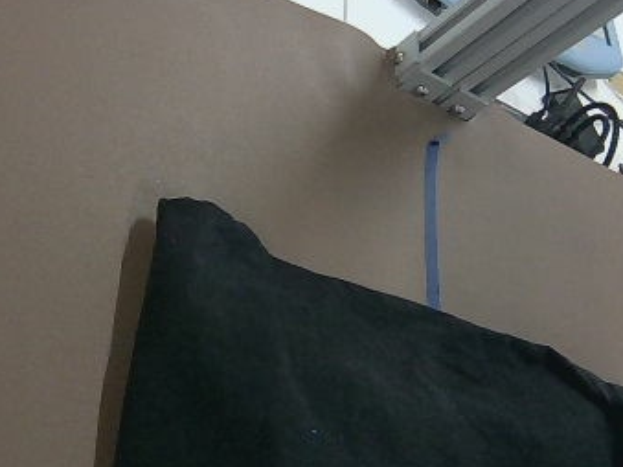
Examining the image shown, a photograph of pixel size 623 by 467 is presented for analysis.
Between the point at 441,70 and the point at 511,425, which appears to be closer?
the point at 511,425

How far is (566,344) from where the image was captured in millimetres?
560

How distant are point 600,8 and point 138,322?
1.004 ft

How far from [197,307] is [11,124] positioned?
0.12 meters

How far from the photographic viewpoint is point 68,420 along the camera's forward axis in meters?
0.35

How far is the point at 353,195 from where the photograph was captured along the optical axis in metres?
0.49

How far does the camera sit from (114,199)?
0.40 meters

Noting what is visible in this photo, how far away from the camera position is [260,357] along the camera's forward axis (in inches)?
15.44

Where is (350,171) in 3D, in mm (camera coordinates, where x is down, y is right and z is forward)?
(-36, 23, 500)

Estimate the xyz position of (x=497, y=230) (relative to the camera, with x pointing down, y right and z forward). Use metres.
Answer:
(-0.002, 0.121, 0.560)

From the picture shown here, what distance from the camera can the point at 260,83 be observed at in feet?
1.59

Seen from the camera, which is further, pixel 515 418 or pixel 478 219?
pixel 478 219

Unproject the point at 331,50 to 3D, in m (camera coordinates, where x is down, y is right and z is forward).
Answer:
(-0.114, 0.013, 0.529)

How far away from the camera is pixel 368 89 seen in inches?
21.13

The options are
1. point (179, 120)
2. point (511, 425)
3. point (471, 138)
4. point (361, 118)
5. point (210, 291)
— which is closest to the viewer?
point (210, 291)

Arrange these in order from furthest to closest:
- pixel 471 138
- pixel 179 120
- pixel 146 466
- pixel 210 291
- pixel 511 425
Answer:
pixel 471 138, pixel 511 425, pixel 179 120, pixel 210 291, pixel 146 466

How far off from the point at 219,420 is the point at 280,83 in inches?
8.21

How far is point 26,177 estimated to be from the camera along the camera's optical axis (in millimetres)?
377

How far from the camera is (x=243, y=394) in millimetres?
380

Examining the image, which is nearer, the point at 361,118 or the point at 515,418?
the point at 515,418

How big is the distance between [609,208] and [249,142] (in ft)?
1.05

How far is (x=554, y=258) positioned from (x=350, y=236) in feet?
0.58

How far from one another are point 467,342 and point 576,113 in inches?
13.26
